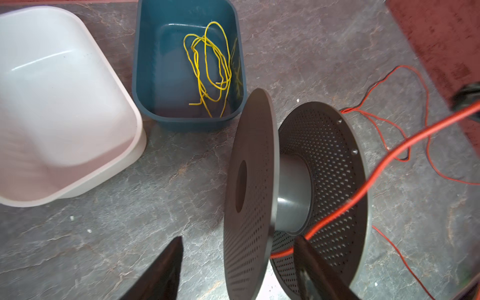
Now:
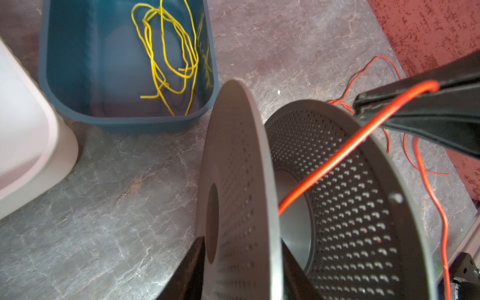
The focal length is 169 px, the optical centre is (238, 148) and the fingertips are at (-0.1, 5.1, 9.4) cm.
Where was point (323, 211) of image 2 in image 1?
[321, 184]
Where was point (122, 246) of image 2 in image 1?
[172, 213]
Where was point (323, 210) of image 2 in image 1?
[321, 183]
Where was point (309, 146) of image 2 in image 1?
[312, 138]
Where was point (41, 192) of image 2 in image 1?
[124, 168]
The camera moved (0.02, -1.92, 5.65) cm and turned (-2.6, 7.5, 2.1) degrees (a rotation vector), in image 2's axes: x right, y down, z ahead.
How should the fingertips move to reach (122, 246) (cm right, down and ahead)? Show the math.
Match in image 1: (172, 213)
Lens distortion: small
With the camera's turn undone = (172, 213) rotated by (2.6, -7.5, -2.1) degrees = (149, 211)
Disparity in y = 211 - 246 = -35 px
Pixels from centre = 211 - 148 = 63 px
Depth = (focal length · move down - pixels from centre · move ahead) / disparity = (169 · (-1.92) - 63 · 5.65) / (-35) = (-324.48 - 355.95) / (-35) = -680.43 / (-35) = 19.4 cm
Right of the camera ≈ -13.3 cm
Down from the camera ≈ 10.5 cm
Offset = (right, down, depth) - fingertips = (-13.3, 10.5, 19.4) - (-0.1, 5.1, 9.4) = (-13.2, 5.4, 10.0) cm
Between the fingers? no
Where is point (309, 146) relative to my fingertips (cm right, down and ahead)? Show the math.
Match in image 1: (312, 138)
Lens distortion: small
With the camera's turn undone = (312, 138) rotated by (2.6, -7.5, -2.1) degrees = (287, 129)
Disparity in x = 287 - 309 = -22 px
Pixels from centre = 287 - 238 = 49 px
Depth = (focal length · move right - pixels from centre · move ahead) / disparity = (169 · 0.02 - 49 · 5.65) / (-22) = (3.38 - 276.85) / (-22) = -273.47 / (-22) = 12.4 cm
Right of the camera = (x - centre x) · depth / focal length = (309 - 238) · 12.4 / 169 = 5.2 cm
Down from the camera = (y - centre y) · depth / focal length = (146 - 148) · 12.4 / 169 = -0.1 cm
Offset = (right, down, depth) - fingertips = (5.2, -0.1, 12.4) - (-0.1, 5.1, 9.4) = (5.3, -5.2, 3.0) cm
Between the fingers? no
